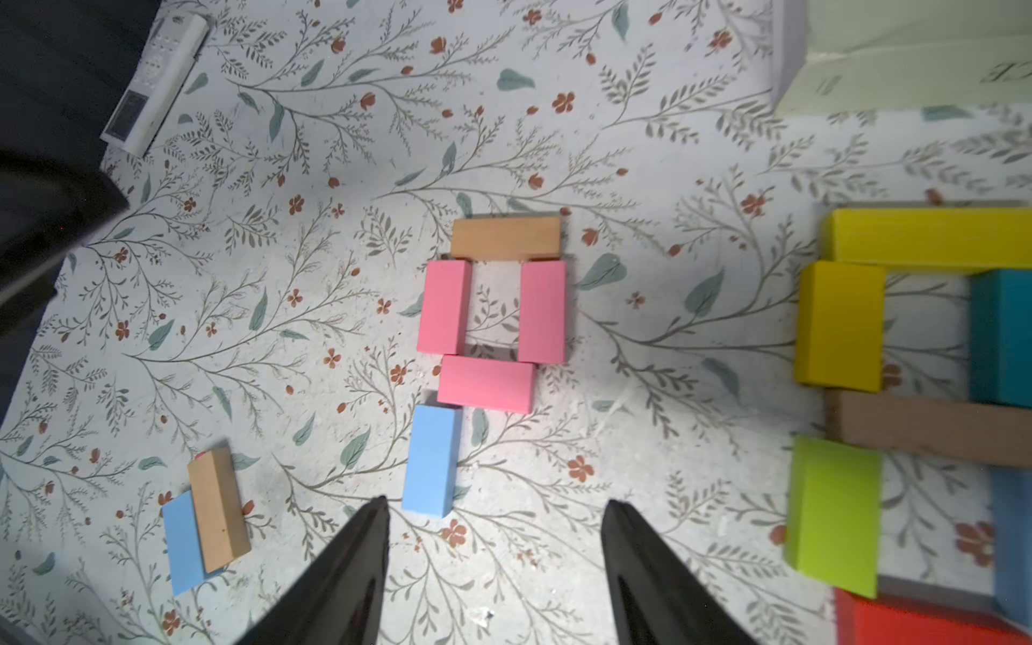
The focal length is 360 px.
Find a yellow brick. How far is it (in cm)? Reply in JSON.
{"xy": [840, 289], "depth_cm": 18.7}
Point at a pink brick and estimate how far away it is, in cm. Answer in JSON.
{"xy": [446, 294], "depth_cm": 24.6}
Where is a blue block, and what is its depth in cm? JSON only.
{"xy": [428, 493], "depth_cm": 22.3}
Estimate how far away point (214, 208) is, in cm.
34.2
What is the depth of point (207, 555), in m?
0.255
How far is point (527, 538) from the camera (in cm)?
21.7
